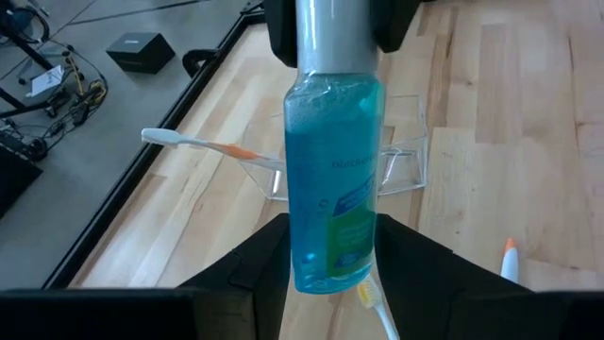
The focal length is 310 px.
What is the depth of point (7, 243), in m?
1.905
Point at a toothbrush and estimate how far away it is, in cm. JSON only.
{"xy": [166, 137], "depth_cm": 25.8}
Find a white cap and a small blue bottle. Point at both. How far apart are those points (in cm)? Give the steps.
White cap: pixel (336, 43), depth ≈ 7.6 cm
Small blue bottle: pixel (334, 98), depth ≈ 7.8 cm
Offset in the image plane ≈ 1.3 cm
Depth offset = 7.8 - 7.6 = 0.2 cm
Straight-line distance = √(offset in the image plane² + depth offset²) = √(1.3² + 0.2²) = 1.3 cm
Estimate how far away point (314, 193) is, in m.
0.087
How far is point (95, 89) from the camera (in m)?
2.723
